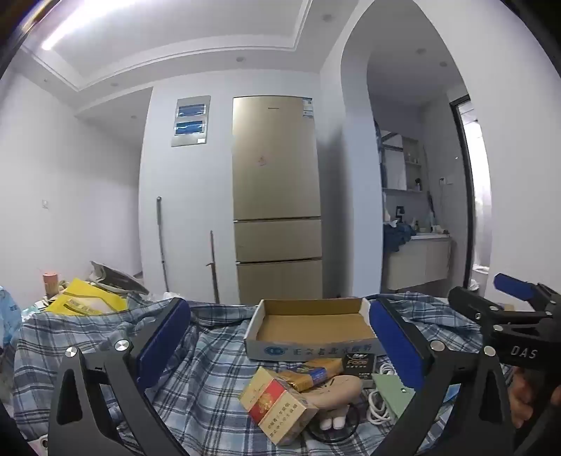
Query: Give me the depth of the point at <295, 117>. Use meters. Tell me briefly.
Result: The point at <295, 117> has a depth from the camera of 1.21 m.
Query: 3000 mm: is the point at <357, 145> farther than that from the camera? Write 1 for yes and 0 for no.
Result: 0
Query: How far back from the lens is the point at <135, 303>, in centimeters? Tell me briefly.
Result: From the lens, the point at <135, 303> is about 39 cm away.
